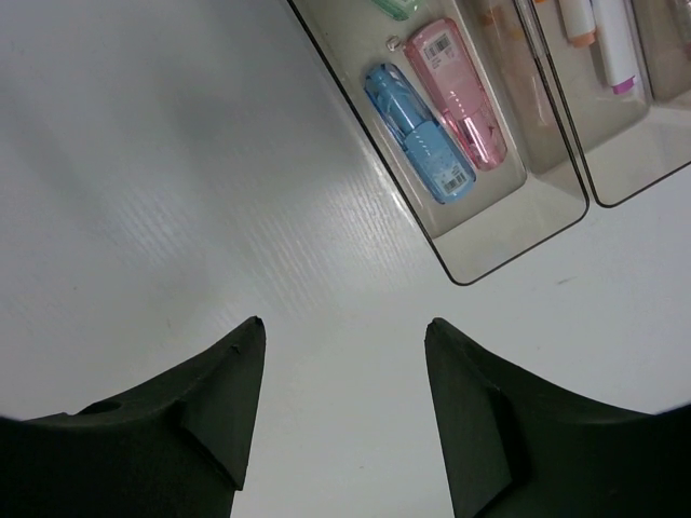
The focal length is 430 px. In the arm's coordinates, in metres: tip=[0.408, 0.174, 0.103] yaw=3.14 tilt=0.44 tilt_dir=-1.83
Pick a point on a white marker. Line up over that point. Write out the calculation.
White marker: at (615, 38)
Spot straight below the gripper: (322, 217)
Gap right in the image: about 0.153 m
Gap up in the image: about 0.097 m
Image right, in the arm's axes = (cos(yaw), sin(yaw)) = (cos(3.14), sin(3.14)) = (-1.000, 0.002)
Image up, in the arm's axes = (-sin(yaw), cos(yaw)) = (-0.002, -1.000)
Move = gap right * image right + gap up * image up = 0.153 * (-1.000, 0.002) + 0.097 * (-0.002, -1.000) = (-0.153, -0.097) m
Goal = tip + move = (0.408, 0.174) + (-0.153, -0.097) = (0.255, 0.077) m
Distance to move = sqrt((-0.153)^2 + (-0.097)^2) = 0.181 m
Already lined up (within 0.02 m)? 0.181 >= 0.02, so no
